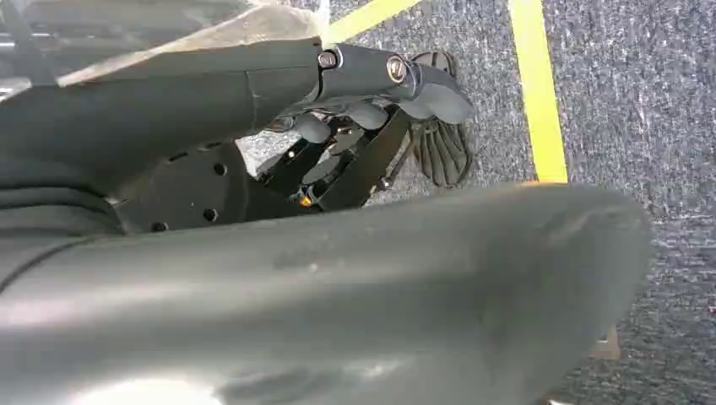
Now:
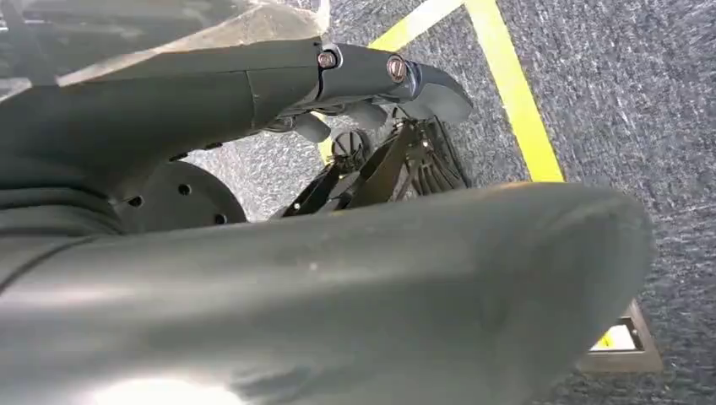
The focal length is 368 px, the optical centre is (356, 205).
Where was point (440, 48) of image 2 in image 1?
[465, 8]
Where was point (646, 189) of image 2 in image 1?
[645, 190]
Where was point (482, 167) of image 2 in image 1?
[486, 142]
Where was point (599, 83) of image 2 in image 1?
[624, 75]
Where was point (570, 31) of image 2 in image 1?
[607, 12]
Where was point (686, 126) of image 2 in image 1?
[701, 134]
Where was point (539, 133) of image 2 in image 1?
[552, 116]
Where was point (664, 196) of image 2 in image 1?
[661, 200]
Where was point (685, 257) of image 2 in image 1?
[666, 261]
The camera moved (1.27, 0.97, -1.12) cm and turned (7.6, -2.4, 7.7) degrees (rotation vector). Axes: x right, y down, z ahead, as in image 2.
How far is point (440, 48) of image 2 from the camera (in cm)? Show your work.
Same point in image 1: (465, 8)
Lens distortion: small
With the camera's turn undone = (465, 8) rotated by (-7.6, 2.4, -7.7) degrees = (452, 52)
Shift in x = 452 − 440 = 12 px
Pixels from centre = 452 − 356 = 96 px
Depth = (focal length × move right − pixels from centre × move ahead) ÷ shift = (368 × 1.27 − 96 × (-1.12)) ÷ 12 = (467.36 − (-107.52)) ÷ 12 = 574.88 ÷ 12 = 47.9 cm
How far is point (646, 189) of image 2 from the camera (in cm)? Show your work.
Same point in image 1: (645, 190)
Lens distortion: small
With the camera's turn undone = (645, 190) rotated by (-7.6, 2.4, -7.7) degrees = (668, 198)
Shift in x = 668 − 646 = 22 px
Pixels from centre = 668 − 356 = 312 px
Depth = (focal length × move right − pixels from centre × move ahead) ÷ shift = (368 × 1.27 − 312 × (-1.12)) ÷ 22 = (467.36 − (-349.44)) ÷ 22 = 816.8 ÷ 22 = 37.1 cm
